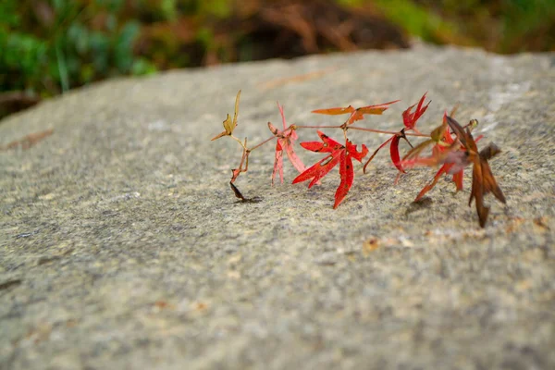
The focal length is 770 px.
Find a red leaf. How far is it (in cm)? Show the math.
Location: (331, 162)
Endpoints: (293, 183), (363, 144)
Size in pixels = √((363 − 293)² + (183 − 144)²) = 80 px
Actual size ≈ 4.2 cm
Distance = focal length × actual size / size in pixels = 770 × 4.2 / 80 = 40.4 cm
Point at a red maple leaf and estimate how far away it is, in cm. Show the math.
Location: (356, 111)
Endpoints: (312, 112), (398, 101)
Size in pixels = √((398 − 312)² + (112 − 101)²) = 87 px
Actual size ≈ 4.5 cm
Distance = focal length × actual size / size in pixels = 770 × 4.5 / 87 = 39.8 cm
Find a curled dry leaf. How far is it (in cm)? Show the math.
Location: (228, 121)
Endpoints: (213, 141), (240, 90)
Size in pixels = √((240 − 213)² + (141 − 90)²) = 58 px
Actual size ≈ 3.0 cm
Distance = focal length × actual size / size in pixels = 770 × 3.0 / 58 = 39.8 cm
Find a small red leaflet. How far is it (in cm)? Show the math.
Location: (285, 146)
Endpoints: (278, 103), (282, 182)
Size in pixels = √((282 − 278)² + (182 − 103)²) = 79 px
Actual size ≈ 4.3 cm
Distance = focal length × actual size / size in pixels = 770 × 4.3 / 79 = 41.9 cm
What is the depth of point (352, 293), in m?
0.336
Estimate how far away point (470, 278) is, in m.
0.337
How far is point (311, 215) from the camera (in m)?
0.401
